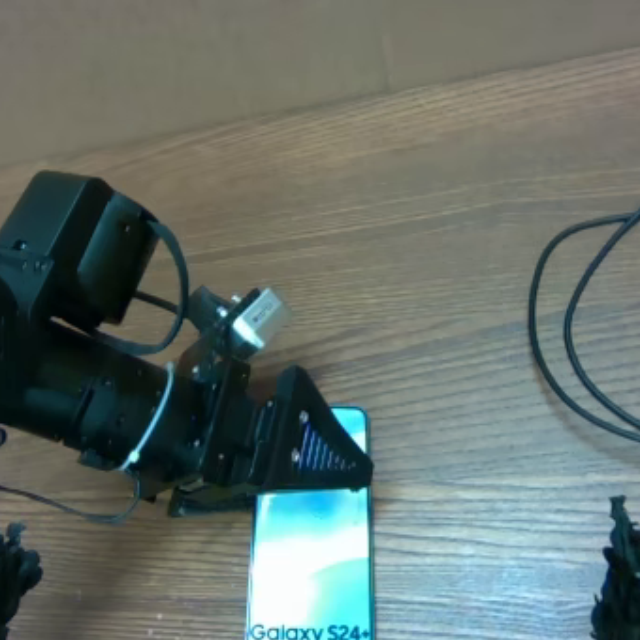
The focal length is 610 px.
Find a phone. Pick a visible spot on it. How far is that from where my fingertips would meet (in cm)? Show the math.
Where the fingertips would meet: at (315, 560), depth ≈ 9.5 cm
Phone: at (311, 539), depth ≈ 39.7 cm
Forward = object depth − fingertip depth = 39.7 − 9.5 = 30.2 cm
Right of the fingertips ≈ -0.3 cm
Down from the fingertips ≈ 9.7 cm
Straight-line distance = √(forward² + right² + down²) = √(30.2² + (-0.3)² + 9.7²) = 31.7 cm
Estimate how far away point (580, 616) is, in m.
0.344
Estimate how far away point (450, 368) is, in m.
0.436
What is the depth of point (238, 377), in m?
0.316
